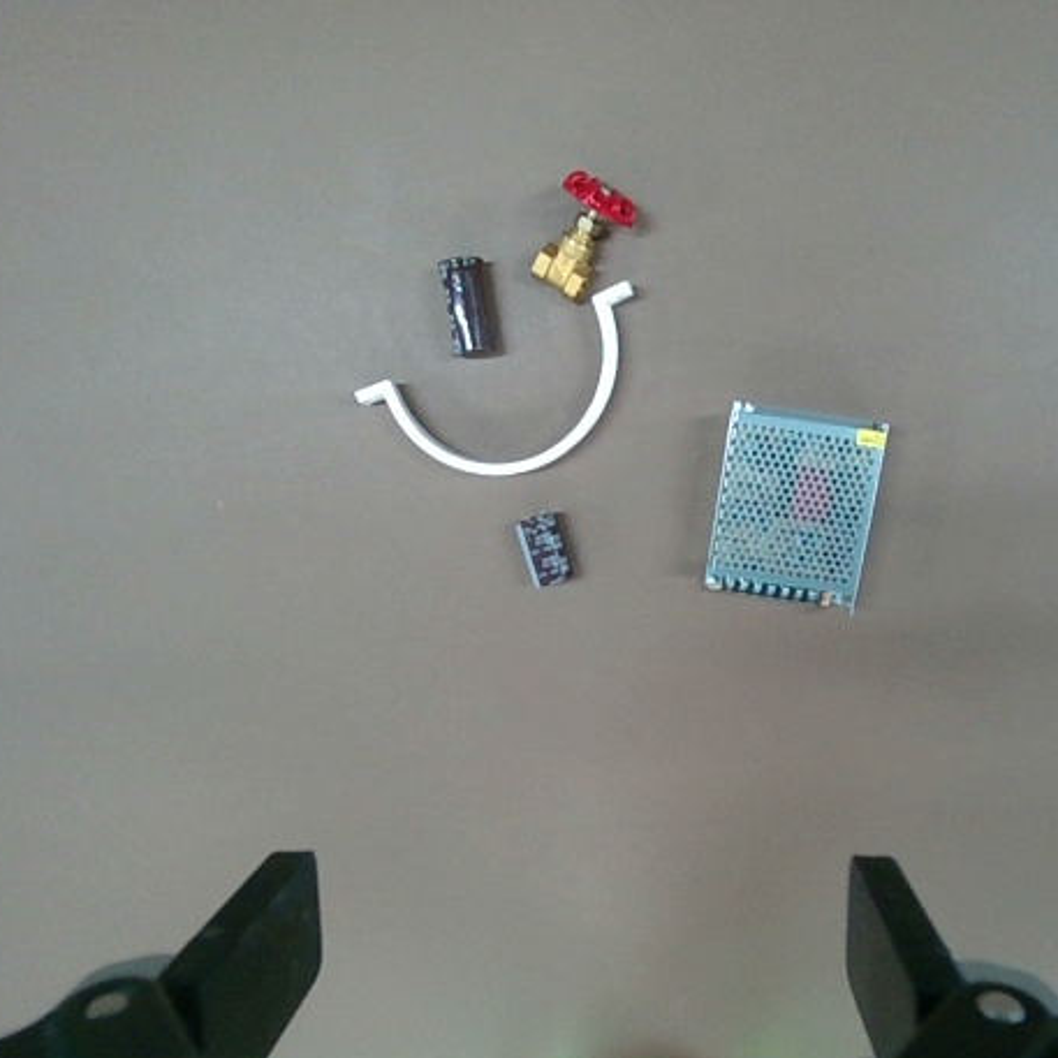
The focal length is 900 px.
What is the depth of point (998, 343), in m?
0.600
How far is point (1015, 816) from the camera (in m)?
0.663
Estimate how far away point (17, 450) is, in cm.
64.2
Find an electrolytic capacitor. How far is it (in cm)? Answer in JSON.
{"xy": [464, 276], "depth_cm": 58.3}
